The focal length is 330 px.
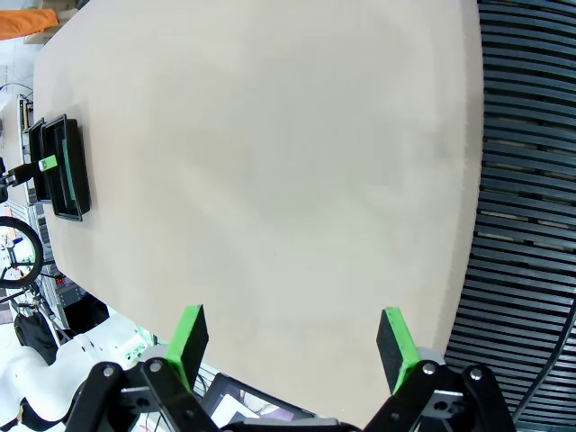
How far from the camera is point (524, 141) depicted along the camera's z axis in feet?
0.525

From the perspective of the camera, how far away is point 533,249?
173 mm

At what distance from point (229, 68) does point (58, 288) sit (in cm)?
189.0

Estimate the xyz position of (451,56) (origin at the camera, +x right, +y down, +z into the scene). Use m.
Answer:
(0.117, -0.120, 0.185)

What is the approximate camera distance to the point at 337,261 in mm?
279

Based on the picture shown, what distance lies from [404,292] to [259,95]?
0.699 ft

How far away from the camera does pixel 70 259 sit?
0.649 m

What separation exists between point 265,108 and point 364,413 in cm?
33.2

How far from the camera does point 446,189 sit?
0.214 metres

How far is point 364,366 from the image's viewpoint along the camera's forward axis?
0.959 ft

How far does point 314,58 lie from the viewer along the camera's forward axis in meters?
0.239

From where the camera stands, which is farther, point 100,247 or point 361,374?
point 100,247

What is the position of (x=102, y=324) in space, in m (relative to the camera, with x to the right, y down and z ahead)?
(-0.529, 0.283, 0.788)

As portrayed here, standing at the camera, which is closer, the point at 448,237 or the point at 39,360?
the point at 448,237

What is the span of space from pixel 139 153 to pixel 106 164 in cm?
10.3

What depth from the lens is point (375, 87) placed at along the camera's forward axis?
0.221 metres

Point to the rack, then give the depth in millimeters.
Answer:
[526,180], 165 millimeters

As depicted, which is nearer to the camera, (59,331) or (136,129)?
(136,129)
